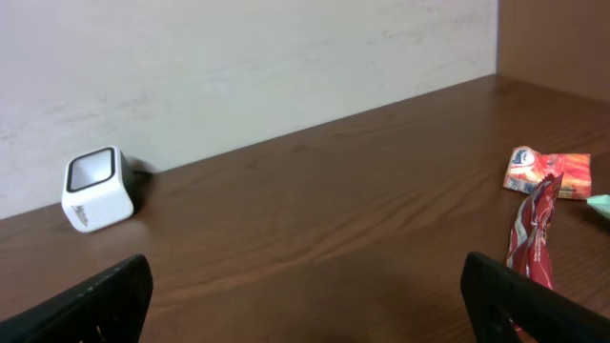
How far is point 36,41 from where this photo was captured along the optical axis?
47.1 centimetres

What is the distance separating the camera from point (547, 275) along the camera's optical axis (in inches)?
9.68

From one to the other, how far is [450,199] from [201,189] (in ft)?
1.23

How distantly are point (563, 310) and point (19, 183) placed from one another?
762 millimetres

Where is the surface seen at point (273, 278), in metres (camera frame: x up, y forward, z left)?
(-0.112, 0.318, 0.030)

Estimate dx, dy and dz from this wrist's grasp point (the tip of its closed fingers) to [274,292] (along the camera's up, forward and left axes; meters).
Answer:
(-0.085, 0.209, 0.028)

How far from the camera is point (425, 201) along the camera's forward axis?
36.5 cm

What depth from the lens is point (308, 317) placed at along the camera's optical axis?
0.892 ft

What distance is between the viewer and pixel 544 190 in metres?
0.29

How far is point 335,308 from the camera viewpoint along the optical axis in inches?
10.75

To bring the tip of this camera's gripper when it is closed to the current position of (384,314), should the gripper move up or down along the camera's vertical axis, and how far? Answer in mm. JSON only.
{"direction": "down", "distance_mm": 86}

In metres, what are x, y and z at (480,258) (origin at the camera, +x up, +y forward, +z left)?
(-0.025, 0.085, -0.050)

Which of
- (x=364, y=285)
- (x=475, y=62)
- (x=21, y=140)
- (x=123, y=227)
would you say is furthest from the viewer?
(x=475, y=62)

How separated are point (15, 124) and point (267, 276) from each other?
0.52m

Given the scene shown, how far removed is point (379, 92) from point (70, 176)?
57.1cm

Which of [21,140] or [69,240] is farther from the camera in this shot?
[21,140]

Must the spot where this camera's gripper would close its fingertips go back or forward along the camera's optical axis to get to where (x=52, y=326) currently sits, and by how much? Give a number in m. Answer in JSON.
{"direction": "back", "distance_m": 0.032}

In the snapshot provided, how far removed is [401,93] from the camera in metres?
0.64

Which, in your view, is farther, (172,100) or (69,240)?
(172,100)

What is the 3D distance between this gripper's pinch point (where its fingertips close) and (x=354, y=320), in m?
0.19

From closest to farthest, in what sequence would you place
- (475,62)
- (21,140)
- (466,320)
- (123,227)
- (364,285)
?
(466,320), (364,285), (123,227), (21,140), (475,62)

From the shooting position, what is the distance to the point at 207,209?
0.46m

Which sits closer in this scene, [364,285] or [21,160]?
[364,285]

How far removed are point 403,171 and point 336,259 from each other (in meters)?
0.18

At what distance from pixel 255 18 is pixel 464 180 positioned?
1.351 ft

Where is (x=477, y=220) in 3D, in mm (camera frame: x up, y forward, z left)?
(-53, 321, -184)

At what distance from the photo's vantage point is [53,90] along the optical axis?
50.5cm
